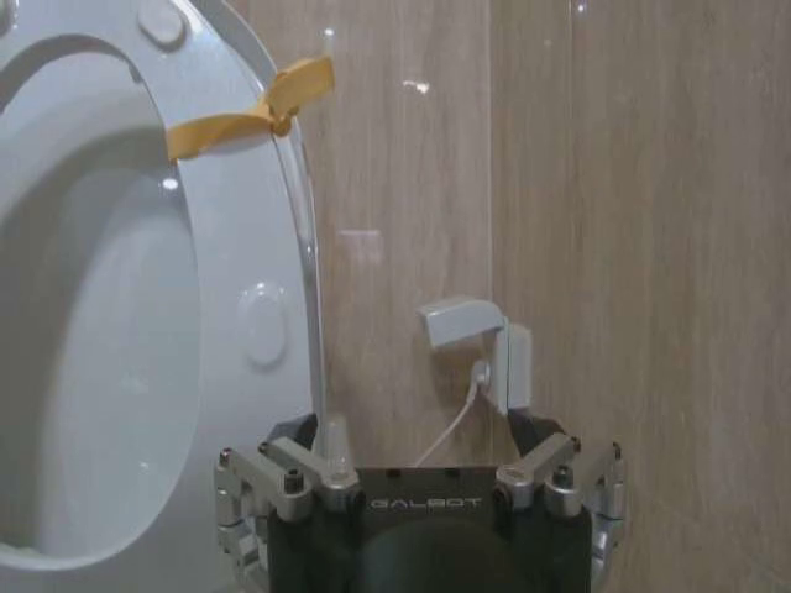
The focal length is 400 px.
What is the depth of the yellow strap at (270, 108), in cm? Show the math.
True span ≈ 13.1 cm
Edges: (174, 160), (332, 76)
Span in the image = √((332 − 174)² + (160 − 76)²) = 179 px
Depth = focal length × true span / span in the image = 400 × 13.1 / 179 = 29.3 cm
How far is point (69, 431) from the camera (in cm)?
36.5
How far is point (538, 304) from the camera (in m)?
0.631
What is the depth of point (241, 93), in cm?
31.9
